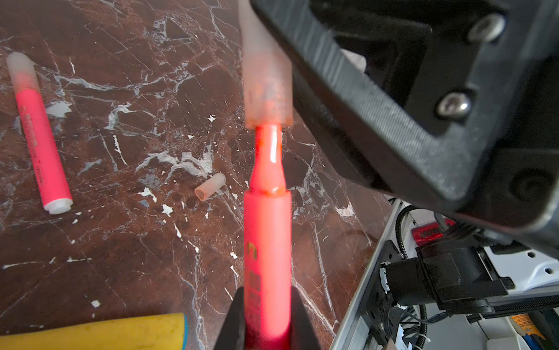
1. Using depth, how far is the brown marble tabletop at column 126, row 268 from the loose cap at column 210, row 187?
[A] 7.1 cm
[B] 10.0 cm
[B] 10.0 cm
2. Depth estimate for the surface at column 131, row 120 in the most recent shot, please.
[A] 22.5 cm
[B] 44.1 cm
[A] 22.5 cm
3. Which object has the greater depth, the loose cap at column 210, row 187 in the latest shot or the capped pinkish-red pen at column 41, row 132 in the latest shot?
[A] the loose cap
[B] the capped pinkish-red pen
[A] the loose cap
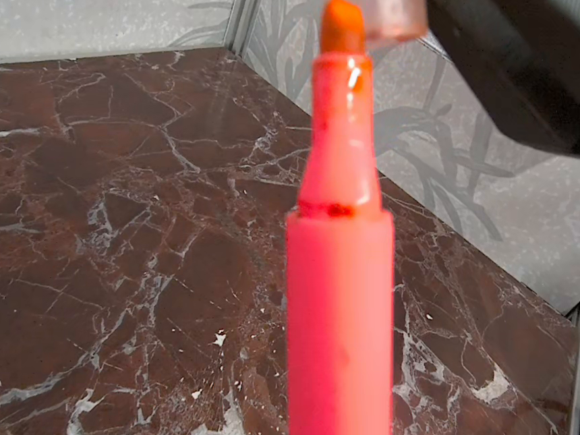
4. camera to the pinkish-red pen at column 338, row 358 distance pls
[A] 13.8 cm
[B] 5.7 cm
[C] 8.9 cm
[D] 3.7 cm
[B] 5.7 cm
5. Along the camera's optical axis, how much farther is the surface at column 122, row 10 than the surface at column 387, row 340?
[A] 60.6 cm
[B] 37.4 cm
[A] 60.6 cm
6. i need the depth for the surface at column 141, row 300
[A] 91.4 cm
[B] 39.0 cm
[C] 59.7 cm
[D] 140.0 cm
[B] 39.0 cm
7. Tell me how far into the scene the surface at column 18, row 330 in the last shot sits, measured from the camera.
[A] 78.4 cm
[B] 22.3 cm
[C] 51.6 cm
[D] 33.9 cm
[D] 33.9 cm
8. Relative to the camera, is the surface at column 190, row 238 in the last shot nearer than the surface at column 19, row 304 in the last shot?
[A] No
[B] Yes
[A] No
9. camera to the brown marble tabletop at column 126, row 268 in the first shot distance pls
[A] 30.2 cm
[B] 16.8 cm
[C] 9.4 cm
[B] 16.8 cm
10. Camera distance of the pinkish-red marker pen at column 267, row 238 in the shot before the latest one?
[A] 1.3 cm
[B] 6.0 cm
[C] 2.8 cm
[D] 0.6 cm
[B] 6.0 cm
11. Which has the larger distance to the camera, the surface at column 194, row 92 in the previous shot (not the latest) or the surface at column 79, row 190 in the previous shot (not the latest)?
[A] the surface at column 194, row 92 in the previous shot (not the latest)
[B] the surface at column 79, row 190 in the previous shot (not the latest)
[A] the surface at column 194, row 92 in the previous shot (not the latest)
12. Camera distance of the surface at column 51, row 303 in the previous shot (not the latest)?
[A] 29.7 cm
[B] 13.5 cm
[B] 13.5 cm
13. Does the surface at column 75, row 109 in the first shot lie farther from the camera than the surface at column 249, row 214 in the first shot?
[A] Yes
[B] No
[A] Yes
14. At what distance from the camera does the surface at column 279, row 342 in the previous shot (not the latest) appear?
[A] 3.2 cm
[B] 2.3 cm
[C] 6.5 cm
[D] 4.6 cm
[C] 6.5 cm
